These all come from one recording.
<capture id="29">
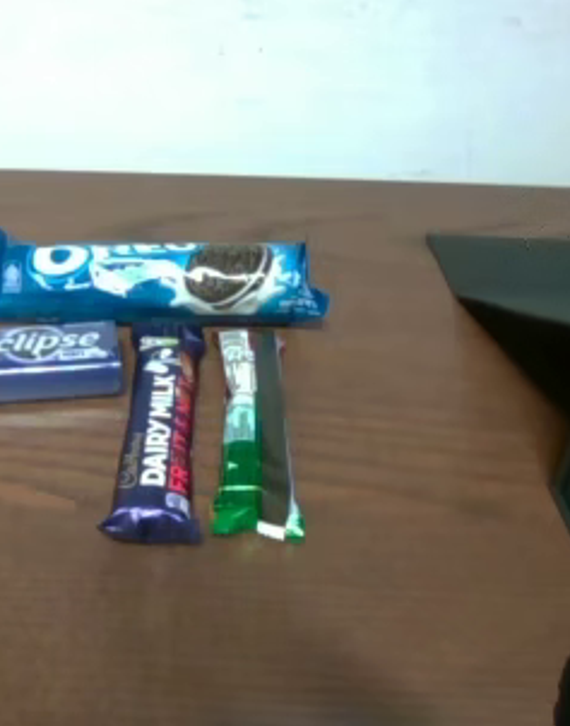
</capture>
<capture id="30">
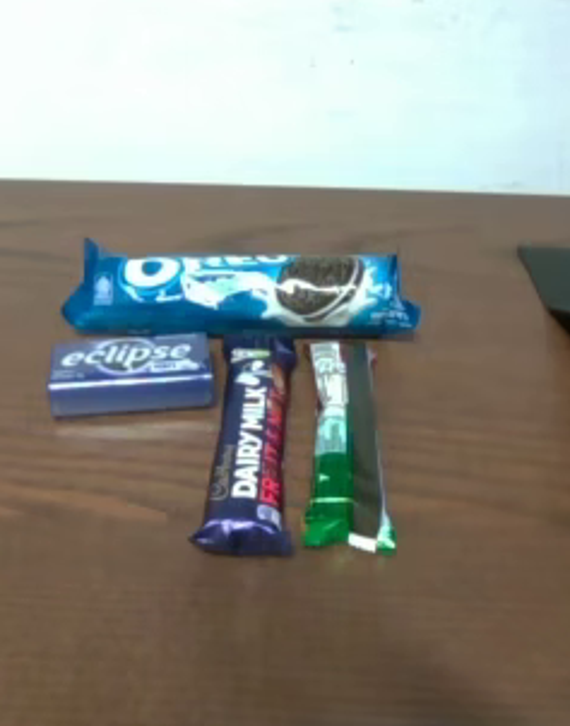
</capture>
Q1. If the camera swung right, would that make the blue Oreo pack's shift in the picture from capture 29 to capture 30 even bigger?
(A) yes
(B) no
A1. B

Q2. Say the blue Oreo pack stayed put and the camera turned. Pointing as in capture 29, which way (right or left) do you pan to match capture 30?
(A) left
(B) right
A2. A

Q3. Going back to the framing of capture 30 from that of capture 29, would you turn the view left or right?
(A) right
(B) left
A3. B

